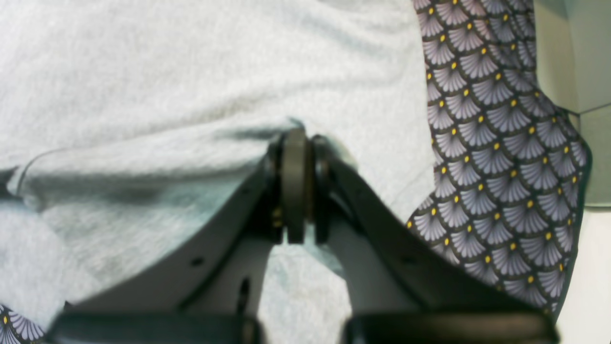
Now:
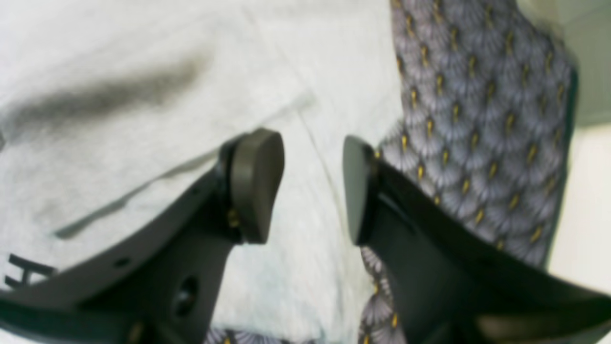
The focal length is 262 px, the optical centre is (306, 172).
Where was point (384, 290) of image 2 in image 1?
out of view
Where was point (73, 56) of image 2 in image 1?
[146, 123]
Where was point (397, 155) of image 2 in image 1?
[426, 224]
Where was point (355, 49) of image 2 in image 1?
[394, 128]
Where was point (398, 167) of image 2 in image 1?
[426, 236]
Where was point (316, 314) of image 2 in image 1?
out of view
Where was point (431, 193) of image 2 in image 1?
[457, 264]
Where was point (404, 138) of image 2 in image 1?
[433, 210]
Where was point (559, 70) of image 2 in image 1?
[573, 157]
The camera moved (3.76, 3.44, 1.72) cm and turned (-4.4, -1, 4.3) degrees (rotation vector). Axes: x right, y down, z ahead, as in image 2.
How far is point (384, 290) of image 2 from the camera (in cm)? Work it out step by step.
Match in image 1: out of view, so can't triangulate
Estimated depth ≈ 19.3 cm
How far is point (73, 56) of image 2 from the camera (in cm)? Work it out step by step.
Match in image 1: (146, 123)
Lens distortion: small
Without the rotation = (146, 123) rotated by (4.4, 1, -4.3) degrees = (146, 115)
Parallax in x = 146 - 73 = 73 px
Pixels from centre = 146 - 306 = -160 px
Depth = (focal length * move right - pixels from centre * move ahead) / parallax = (262 * 3.76 - (-160) * 1.72) / 73 = (985.12 - (-275.2)) / 73 = 1260.32 / 73 = 17.3 cm
